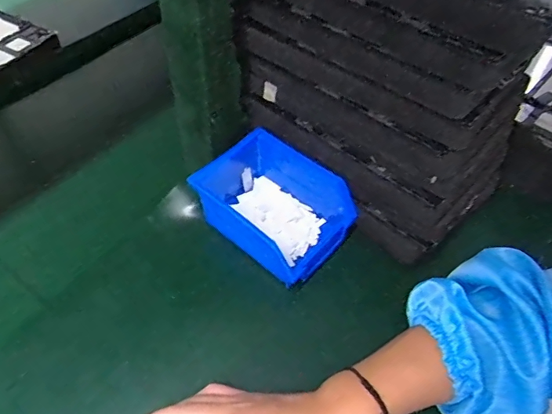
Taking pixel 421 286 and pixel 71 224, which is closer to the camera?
pixel 421 286

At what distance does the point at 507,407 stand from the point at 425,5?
303 millimetres

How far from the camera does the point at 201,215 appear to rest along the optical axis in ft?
1.611

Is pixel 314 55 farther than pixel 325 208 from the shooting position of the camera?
No

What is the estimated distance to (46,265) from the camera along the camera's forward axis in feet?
1.521

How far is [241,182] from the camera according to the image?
519 millimetres

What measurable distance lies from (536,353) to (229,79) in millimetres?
376

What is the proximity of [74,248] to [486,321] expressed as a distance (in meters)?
0.401

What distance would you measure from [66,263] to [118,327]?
3.68 inches

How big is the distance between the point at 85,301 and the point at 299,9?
0.332 m

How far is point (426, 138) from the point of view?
1.147ft

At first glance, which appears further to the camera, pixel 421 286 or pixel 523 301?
pixel 421 286

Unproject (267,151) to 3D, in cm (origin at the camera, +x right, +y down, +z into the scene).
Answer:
(-0.9, -6.0, 48.6)

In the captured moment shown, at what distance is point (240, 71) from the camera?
1.524ft

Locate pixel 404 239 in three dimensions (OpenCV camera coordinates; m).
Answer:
(0.128, 0.032, 0.445)

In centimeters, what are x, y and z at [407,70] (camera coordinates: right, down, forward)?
(9.6, -9.9, 32.8)

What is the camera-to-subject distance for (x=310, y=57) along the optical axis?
0.387 metres

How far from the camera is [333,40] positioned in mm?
360

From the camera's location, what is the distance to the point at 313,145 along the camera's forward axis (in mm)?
448

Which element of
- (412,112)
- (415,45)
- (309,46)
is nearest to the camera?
(415,45)

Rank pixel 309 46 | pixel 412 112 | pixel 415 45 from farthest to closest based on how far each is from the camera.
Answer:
pixel 309 46
pixel 412 112
pixel 415 45

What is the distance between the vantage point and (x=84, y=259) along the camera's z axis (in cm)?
46.4

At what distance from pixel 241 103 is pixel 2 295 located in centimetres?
31.1
